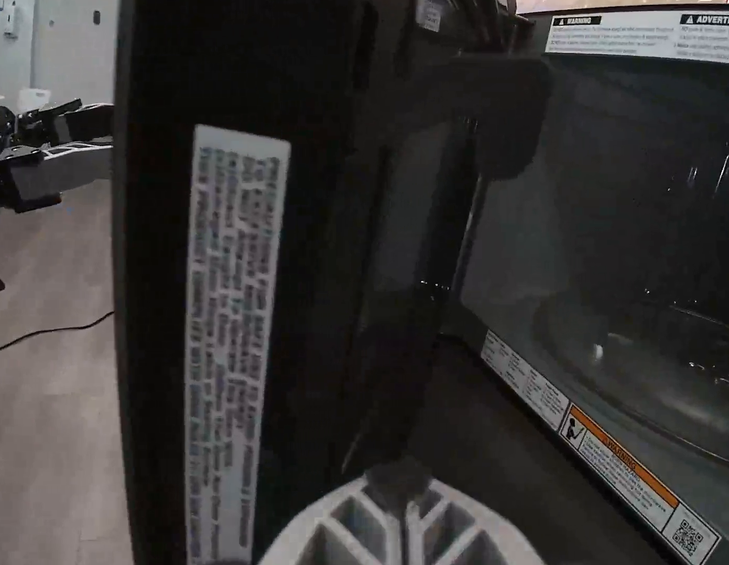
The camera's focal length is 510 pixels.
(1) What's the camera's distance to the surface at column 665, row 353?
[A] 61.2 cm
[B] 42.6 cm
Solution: B
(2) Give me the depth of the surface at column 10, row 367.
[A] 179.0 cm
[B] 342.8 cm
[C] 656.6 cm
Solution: A
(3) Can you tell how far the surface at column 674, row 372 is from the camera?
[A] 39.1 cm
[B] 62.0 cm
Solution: A
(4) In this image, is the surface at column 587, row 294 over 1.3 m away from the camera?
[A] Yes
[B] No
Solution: B
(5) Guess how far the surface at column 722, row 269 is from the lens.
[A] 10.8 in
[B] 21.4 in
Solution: B
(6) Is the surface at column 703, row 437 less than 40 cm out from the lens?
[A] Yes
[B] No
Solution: A
